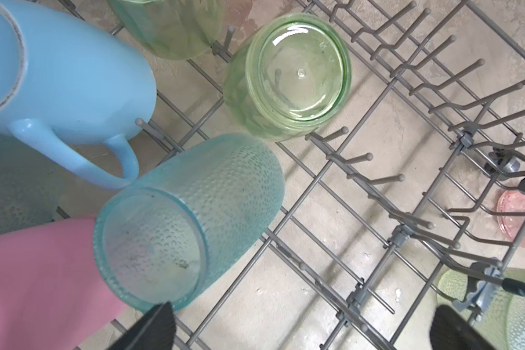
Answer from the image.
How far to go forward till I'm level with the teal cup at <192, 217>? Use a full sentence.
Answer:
The axial distance from the jaws to the teal cup at <192, 217> is 4.4 cm.
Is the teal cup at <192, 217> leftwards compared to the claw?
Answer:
Yes.
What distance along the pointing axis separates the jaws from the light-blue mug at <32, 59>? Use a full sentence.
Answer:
The remaining forward travel before the fingers are even with the light-blue mug at <32, 59> is 9.1 cm.
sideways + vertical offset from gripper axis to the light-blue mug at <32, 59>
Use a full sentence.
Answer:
The in-plane displacement from the gripper axis to the light-blue mug at <32, 59> amounts to 13.1 cm left and 6.1 cm up.
